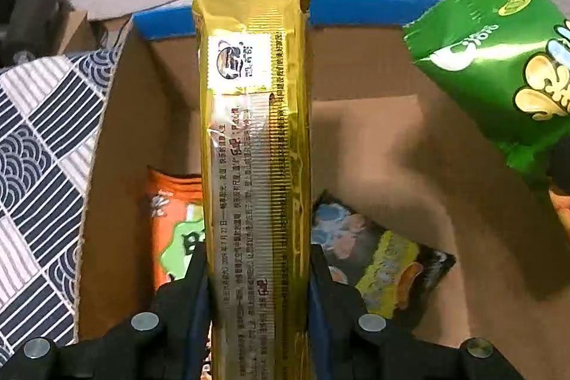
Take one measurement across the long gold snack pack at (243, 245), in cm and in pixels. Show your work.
Actual size ≈ 2.9 cm
Opposite edges: (206, 245), (309, 246)
Size in the image = sqrt((309 - 206)^2 + (246 - 245)^2) = 103 px
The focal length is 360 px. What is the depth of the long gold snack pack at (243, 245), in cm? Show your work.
Distance = focal length * actual size / size in the image = 360 * 2.9 / 103 = 10.1 cm
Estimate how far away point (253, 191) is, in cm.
9.9
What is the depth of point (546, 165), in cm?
8.9
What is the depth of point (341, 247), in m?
0.223
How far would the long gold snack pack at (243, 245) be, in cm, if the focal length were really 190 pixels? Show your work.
Distance = focal length * actual size / size in the image = 190 * 2.9 / 103 = 5.3 cm
